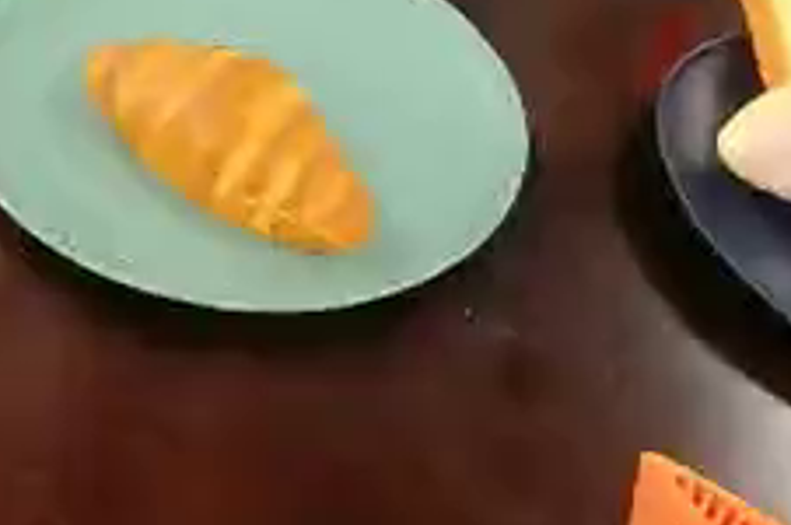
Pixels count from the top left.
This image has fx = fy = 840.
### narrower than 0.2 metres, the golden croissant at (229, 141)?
yes

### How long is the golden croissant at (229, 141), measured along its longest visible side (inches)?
5.4 inches

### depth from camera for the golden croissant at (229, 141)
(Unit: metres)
0.322 metres

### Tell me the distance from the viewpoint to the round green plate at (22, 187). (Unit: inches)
12.8 inches

